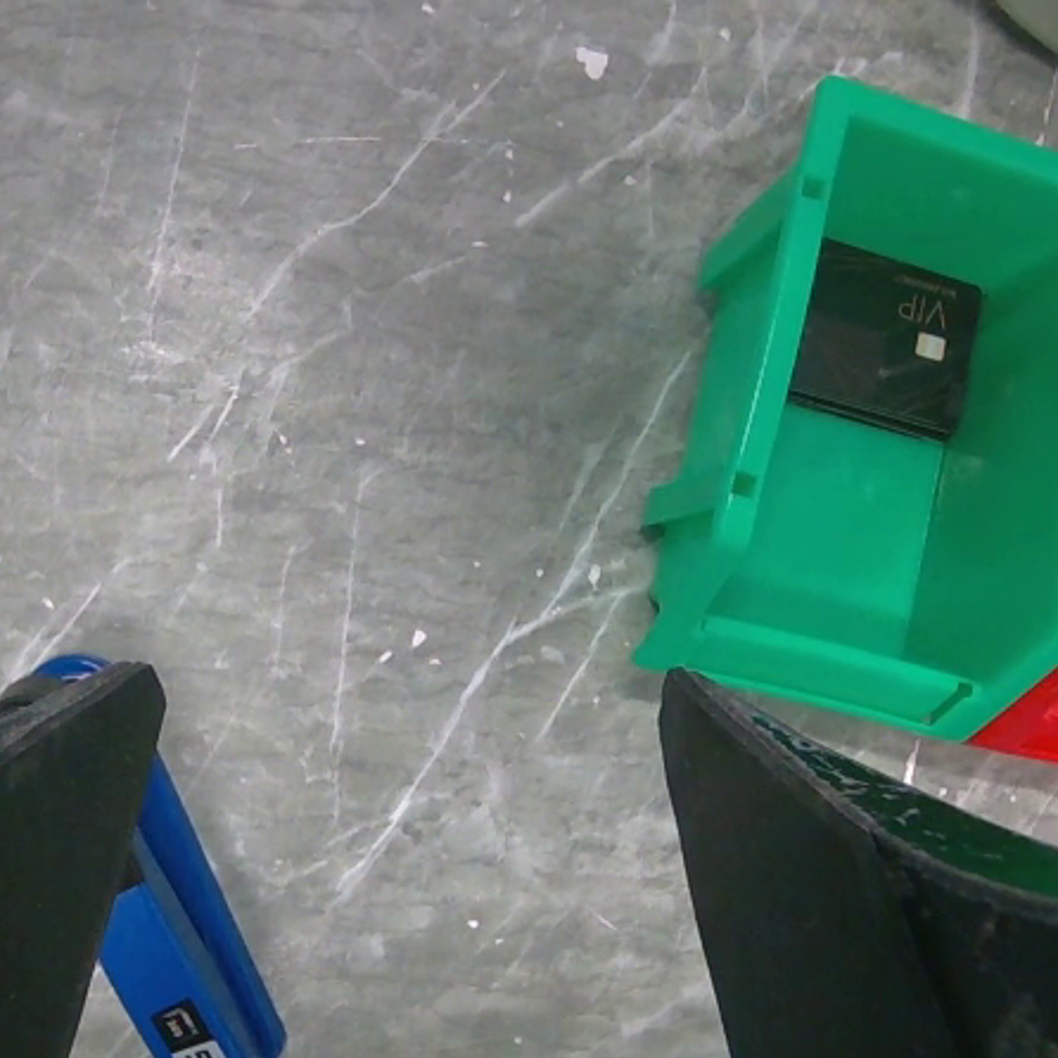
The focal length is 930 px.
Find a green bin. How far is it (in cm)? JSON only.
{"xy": [855, 568], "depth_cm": 34.5}
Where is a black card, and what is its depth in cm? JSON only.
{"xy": [886, 349], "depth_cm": 34.0}
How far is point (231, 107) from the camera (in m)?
0.327
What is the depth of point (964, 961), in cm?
7.1
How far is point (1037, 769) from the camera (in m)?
0.352
